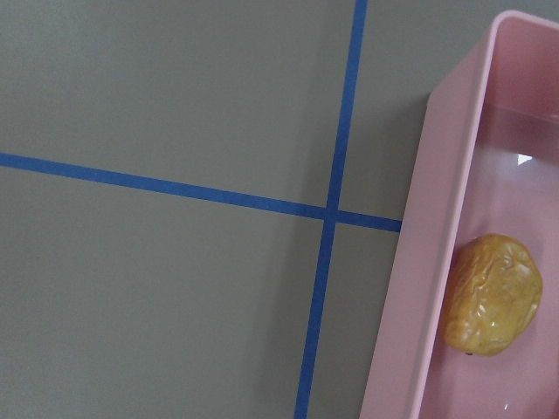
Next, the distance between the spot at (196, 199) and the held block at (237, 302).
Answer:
I can't spot any held block.
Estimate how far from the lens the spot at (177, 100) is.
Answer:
Close to 32.3 cm.
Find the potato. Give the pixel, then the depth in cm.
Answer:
(489, 292), 29.6 cm
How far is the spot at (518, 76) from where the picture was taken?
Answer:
Roughly 30.2 cm from the viewpoint.
